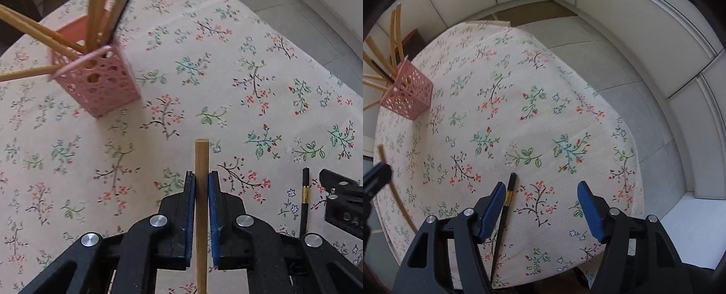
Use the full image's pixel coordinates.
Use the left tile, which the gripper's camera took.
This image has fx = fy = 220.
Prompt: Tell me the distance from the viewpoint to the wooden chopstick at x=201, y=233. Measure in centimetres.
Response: It's 12.8 cm away.

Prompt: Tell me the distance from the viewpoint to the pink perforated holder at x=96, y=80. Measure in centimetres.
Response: It's 20.6 cm away.

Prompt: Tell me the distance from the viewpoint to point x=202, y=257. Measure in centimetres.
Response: It's 12.9 cm away.

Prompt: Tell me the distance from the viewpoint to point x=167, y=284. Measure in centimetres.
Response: It's 20.5 cm away.

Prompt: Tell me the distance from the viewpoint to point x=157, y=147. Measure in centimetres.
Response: It's 24.8 cm away.

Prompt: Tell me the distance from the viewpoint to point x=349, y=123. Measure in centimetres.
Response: It's 23.1 cm away.

